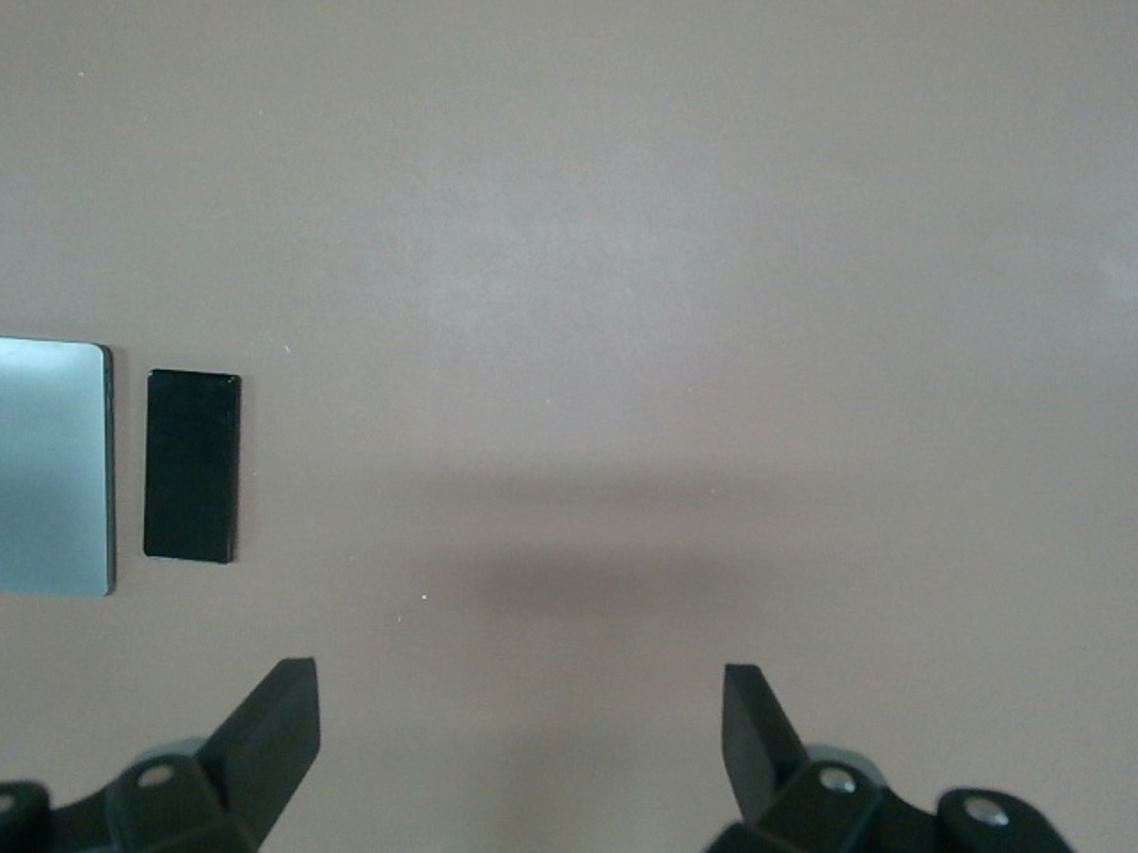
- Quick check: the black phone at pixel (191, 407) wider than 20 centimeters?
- no
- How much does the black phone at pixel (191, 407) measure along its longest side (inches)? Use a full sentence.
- Taking its longest dimension, the black phone at pixel (191, 407) measures about 6.1 inches.
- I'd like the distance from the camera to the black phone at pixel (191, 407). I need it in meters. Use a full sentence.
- The black phone at pixel (191, 407) appears at a camera distance of 0.554 meters.
